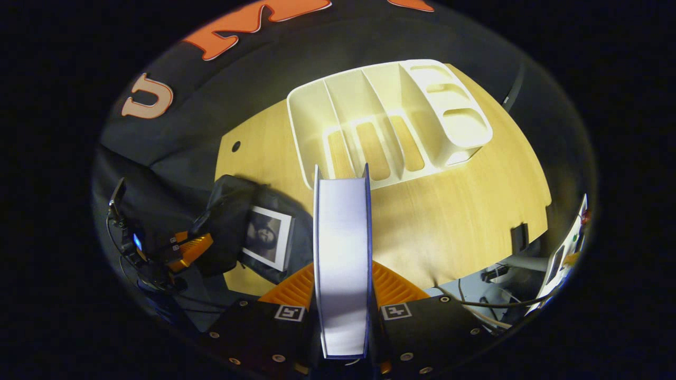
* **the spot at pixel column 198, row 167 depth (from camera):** 734 millimetres
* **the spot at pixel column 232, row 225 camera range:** 357 millimetres
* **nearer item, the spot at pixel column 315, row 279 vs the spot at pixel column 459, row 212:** The spot at pixel column 315, row 279
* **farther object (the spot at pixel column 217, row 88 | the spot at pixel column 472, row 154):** The spot at pixel column 217, row 88
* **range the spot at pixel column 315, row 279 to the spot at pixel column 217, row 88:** 653 millimetres
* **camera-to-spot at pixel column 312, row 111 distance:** 350 millimetres
